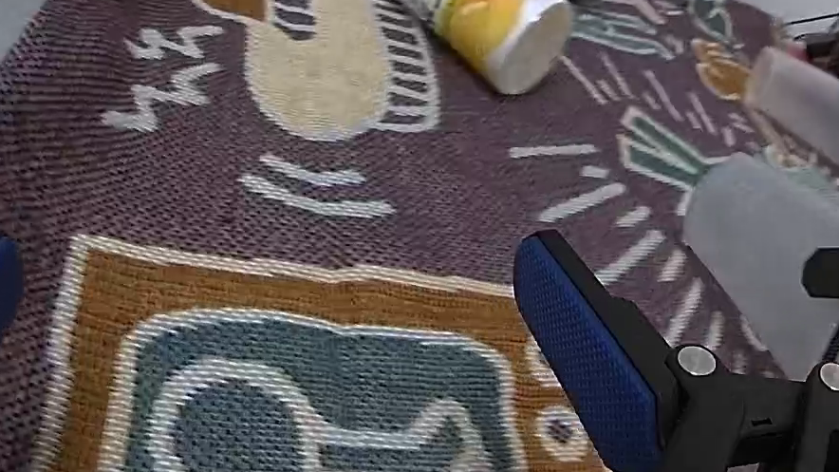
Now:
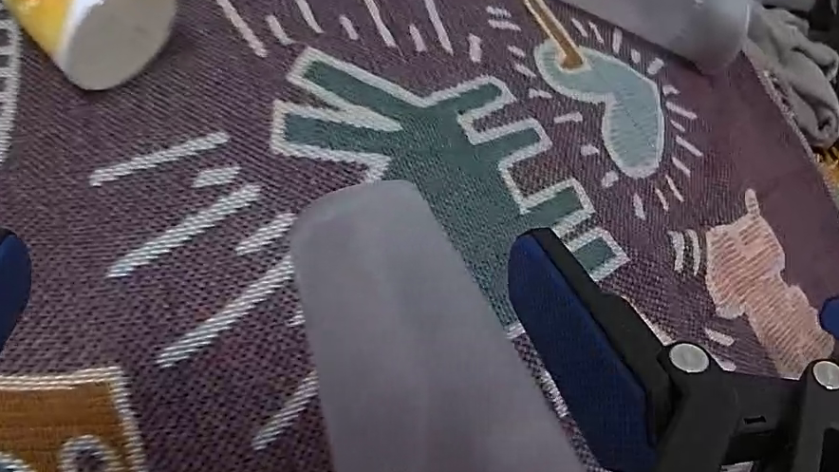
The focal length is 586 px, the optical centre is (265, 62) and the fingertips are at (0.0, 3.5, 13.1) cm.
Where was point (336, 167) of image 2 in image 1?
[665, 186]
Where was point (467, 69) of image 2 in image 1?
[726, 148]
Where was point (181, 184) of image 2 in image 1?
[574, 171]
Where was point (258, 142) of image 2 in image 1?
[614, 158]
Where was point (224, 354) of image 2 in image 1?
[624, 291]
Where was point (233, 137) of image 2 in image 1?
[598, 150]
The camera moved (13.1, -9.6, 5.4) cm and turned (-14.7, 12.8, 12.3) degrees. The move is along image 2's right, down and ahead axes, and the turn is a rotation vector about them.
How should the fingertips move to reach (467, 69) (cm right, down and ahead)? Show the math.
Match in image 1: (726, 148)
Lens distortion: large, but it mostly cancels out here
Corrected for the turn = (726, 148) rotated by (14.7, -12.8, -12.3) degrees = (540, -80)
Disparity in y = -80 - 69 = -149 px
Pixels from centre = -80 - 62 = -142 px
Depth = (focal length · move down - pixels from centre · move ahead) / disparity = (586 · (-9.6) - (-142) · 5.4) / (-149) = (-5625.6 - (-766.8)) / (-149) = -4858.8 / (-149) = 32.6 cm
Right of the camera ≈ 11.8 cm
Down from the camera ≈ 0.4 cm
Offset = (right, down, depth) - fingertips = (11.8, 0.4, 32.6) - (0.0, 3.5, 13.1) = (11.8, -3.1, 19.5) cm
Between the fingers? no
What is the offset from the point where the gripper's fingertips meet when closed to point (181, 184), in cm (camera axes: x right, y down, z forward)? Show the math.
Match in image 1: (574, 171)
Lens distortion: too large to triangulate
Estimated depth ≈ 24.2 cm
Right of the camera ≈ -3.5 cm
Down from the camera ≈ 5.2 cm
Offset = (right, down, depth) - fingertips = (-3.5, 5.2, 24.2) - (0.0, 3.5, 13.1) = (-3.5, 1.7, 11.1) cm
Between the fingers? no
